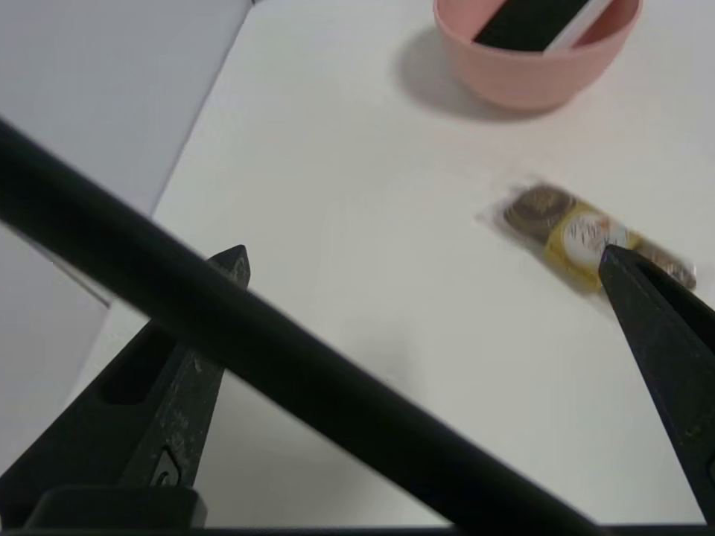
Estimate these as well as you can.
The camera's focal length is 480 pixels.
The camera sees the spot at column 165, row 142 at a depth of 40.4 centimeters.
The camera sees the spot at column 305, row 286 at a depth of 32.4 centimeters.
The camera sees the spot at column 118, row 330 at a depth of 33.3 centimeters.
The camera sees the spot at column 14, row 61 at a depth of 27.4 centimeters.
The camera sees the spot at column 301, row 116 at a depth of 42.2 centimeters.
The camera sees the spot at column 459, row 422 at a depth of 25.7 centimeters.
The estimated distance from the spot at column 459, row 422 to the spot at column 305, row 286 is 13.2 centimeters.
